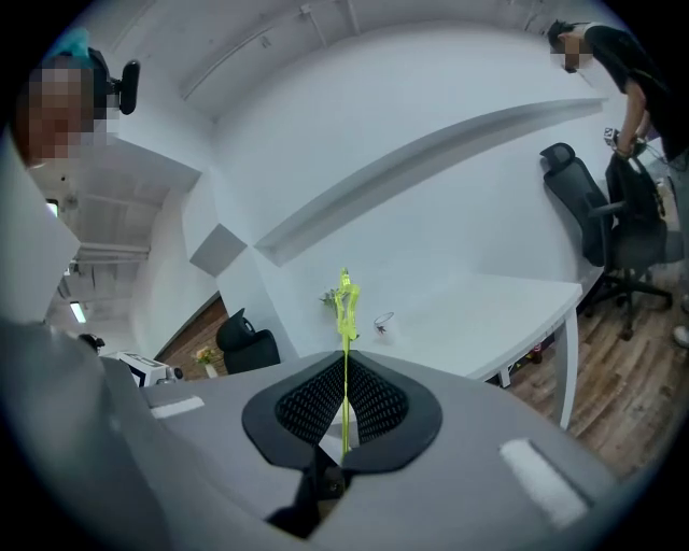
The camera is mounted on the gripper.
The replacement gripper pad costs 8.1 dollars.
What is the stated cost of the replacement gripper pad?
The replacement gripper pad costs 8.1 dollars.

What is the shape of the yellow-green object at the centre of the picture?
It is long and thin, with a wider, irregular upper part.

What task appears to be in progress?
Handling a thin yellow-green object with a gripper.

Find the distance between the point seen at 384,322 and the camera. Give it in cm. Round it.
53 cm

Tell me the distance from the viewpoint to the spot at pixel 479,248. Give it in cm. Round it.
71 cm

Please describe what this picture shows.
A wide-angle view of a white-walled room shows a black gripper holding a thin yellow-green object in front of a white table, with office chairs and two people with blurred faces nearby.

